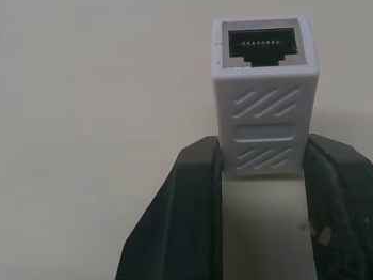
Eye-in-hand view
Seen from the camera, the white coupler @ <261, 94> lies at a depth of 8 centimeters.
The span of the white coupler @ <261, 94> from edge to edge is 2 centimeters.
